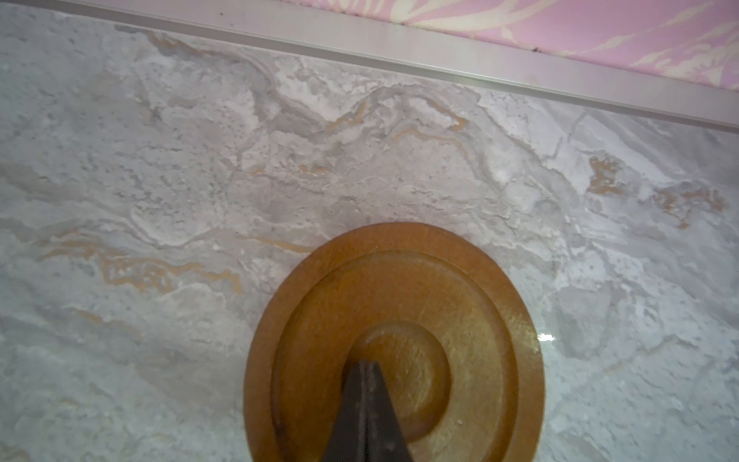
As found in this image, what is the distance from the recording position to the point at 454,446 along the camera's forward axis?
3.67 inches

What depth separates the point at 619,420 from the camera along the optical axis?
4.28 inches

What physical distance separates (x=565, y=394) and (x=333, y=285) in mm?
106

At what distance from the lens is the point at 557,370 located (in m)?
0.109

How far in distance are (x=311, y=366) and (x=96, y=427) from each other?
81 mm

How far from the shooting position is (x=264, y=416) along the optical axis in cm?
9.1

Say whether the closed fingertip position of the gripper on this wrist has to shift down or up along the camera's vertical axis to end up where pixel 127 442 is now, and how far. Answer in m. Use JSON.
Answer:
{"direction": "down", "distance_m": 0.023}

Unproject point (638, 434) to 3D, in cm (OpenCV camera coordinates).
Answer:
(11.4, 8.2, 10.9)

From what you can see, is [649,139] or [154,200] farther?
[649,139]

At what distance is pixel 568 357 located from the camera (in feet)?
0.361

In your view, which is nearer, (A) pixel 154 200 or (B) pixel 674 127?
(A) pixel 154 200

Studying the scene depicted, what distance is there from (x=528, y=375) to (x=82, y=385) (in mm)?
164

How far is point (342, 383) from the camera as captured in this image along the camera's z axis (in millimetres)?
94

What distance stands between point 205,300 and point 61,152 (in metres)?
0.081

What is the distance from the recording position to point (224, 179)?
107 mm

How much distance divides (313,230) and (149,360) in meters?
0.076

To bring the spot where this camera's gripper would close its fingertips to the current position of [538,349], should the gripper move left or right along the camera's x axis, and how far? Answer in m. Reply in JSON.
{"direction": "right", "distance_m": 0.065}

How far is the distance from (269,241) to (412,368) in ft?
0.236

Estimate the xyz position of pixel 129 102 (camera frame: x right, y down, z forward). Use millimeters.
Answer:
(-99, -48, 108)

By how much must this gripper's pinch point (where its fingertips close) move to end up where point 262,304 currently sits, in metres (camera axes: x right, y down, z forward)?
(-0.041, -0.022, 0.008)

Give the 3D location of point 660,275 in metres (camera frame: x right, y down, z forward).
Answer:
(0.134, 0.021, 0.118)

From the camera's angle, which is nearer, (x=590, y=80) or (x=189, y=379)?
(x=189, y=379)

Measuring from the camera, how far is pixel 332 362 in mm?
94

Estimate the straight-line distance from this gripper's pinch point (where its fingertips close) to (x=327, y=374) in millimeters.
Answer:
14

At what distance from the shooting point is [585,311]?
11.3 cm
